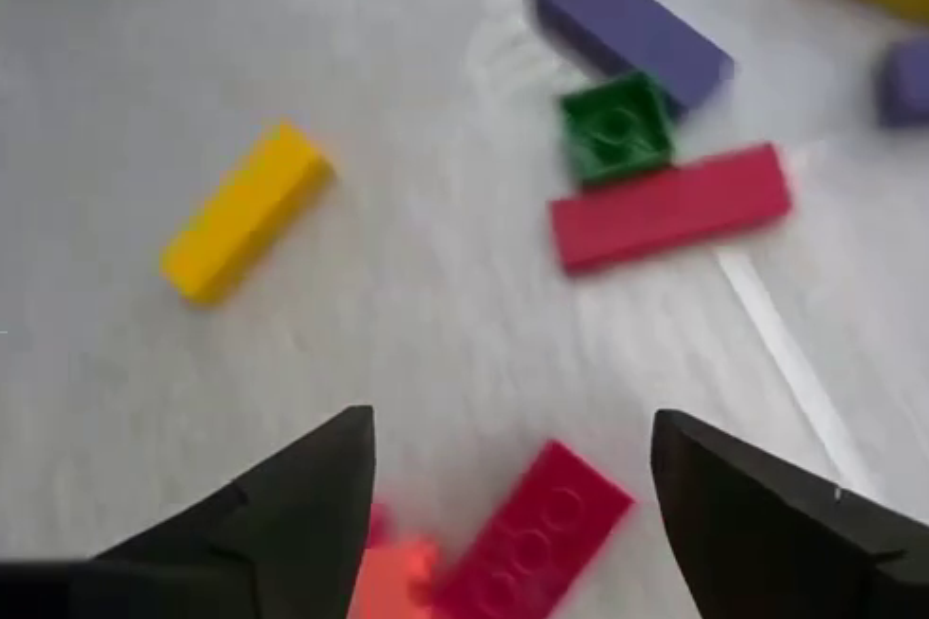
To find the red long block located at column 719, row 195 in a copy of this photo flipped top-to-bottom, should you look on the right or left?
right

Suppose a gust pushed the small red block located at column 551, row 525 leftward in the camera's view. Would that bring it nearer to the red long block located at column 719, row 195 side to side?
no

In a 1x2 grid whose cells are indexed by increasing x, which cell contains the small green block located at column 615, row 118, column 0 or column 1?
column 1

